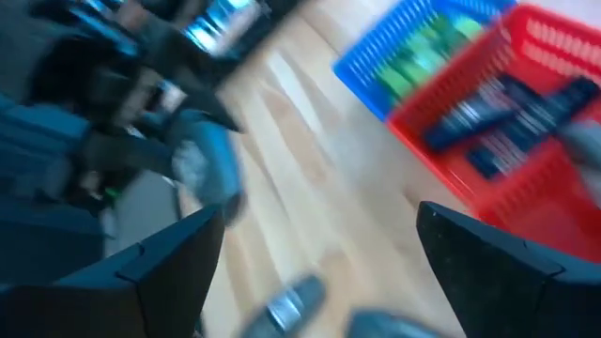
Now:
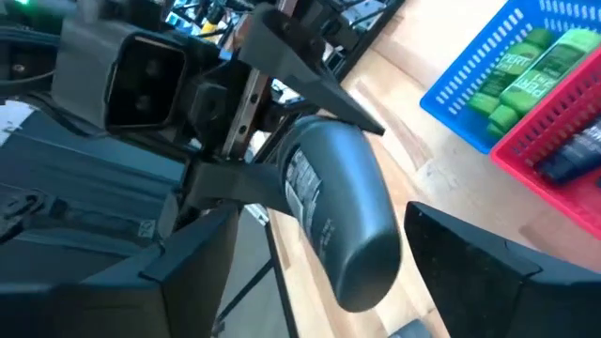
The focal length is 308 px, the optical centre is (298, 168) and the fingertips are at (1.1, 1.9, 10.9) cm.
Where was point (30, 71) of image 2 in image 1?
out of view
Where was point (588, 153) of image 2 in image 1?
[461, 128]
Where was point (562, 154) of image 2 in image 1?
[442, 127]
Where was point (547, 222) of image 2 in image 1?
[425, 185]
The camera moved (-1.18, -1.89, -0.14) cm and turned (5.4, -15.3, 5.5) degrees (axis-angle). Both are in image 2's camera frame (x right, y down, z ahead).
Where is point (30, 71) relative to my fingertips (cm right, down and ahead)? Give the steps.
Match in image 1: out of view, so can't triangulate
Estimated depth ≈ 16.0 cm
Right of the camera ≈ -14.1 cm
Down from the camera ≈ -5.1 cm
Offset = (right, down, depth) − fingertips = (-14.1, -5.1, 16.0) − (1.1, 1.9, 10.9) = (-15.2, -7.0, 5.1) cm
Between the fingers? no
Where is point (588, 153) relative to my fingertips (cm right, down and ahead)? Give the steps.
Match in image 1: (461, 128)
Lens distortion: small
Corrected for the turn = (461, 128) rotated by (-5.4, 15.3, -5.5) degrees = (579, 129)
Disparity in y = 129 − 153 = -24 px
Pixels from centre = 129 − 168 = -39 px
Depth = (focal length × move down − pixels from centre × move ahead) ÷ disparity = (308 × (-1.89) − (-39) × (-0.14)) ÷ (-24) = (-582.12 − 5.46) ÷ (-24) = -587.58 ÷ (-24) = 24.5 cm
Right of the camera ≈ 23.4 cm
Down from the camera ≈ -1.2 cm
Offset = (right, down, depth) − fingertips = (23.4, -1.2, 24.5) − (1.1, 1.9, 10.9) = (22.3, -3.1, 13.6) cm
Between the fingers? no
